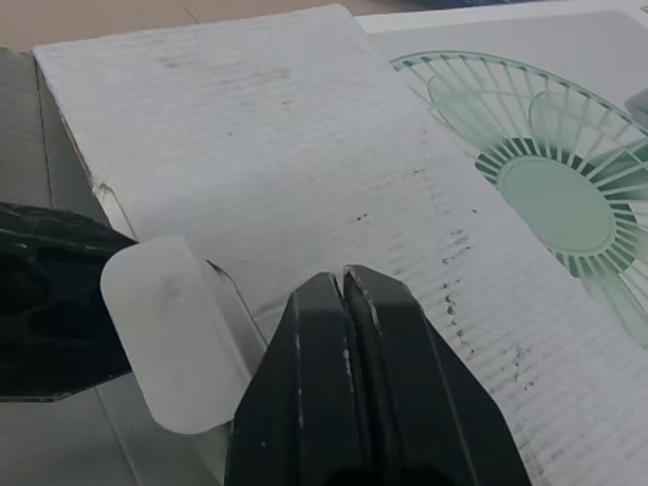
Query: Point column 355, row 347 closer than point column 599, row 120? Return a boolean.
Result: true
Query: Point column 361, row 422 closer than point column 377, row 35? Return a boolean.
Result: true
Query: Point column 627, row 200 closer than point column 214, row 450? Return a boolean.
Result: false
